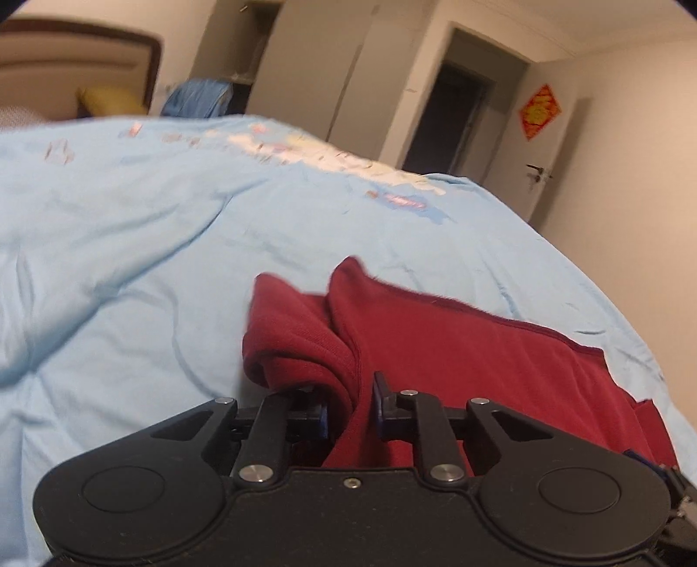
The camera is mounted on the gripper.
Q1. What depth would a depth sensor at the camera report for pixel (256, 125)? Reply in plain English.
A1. Somewhere near 1.32 m.

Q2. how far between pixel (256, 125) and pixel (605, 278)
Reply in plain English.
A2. 2.11 m or so.

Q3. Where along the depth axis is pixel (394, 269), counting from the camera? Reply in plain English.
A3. It's 0.42 m away.

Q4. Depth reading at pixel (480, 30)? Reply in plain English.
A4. 2.03 m.

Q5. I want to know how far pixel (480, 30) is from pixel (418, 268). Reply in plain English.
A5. 3.02 m

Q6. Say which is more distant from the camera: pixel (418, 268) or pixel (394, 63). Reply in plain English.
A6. It would be pixel (394, 63).

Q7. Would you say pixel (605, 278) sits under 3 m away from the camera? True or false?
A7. True

